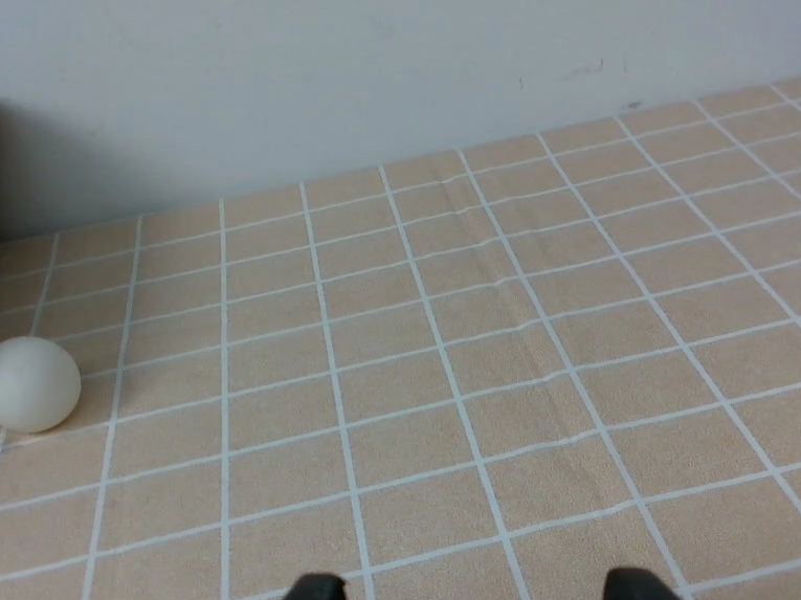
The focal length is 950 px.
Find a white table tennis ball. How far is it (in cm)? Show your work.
Location: (29, 370)
Edges: (28, 337), (28, 431)
Size in the image = 431 - 337 = 94 px
Real size: about 3.9 cm
Distance from the camera = focal length * real size / size in the image = 950 * 3.9 / 94 = 39.4 cm
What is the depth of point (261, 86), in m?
0.542
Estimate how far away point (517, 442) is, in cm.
36.1
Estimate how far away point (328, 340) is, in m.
0.434
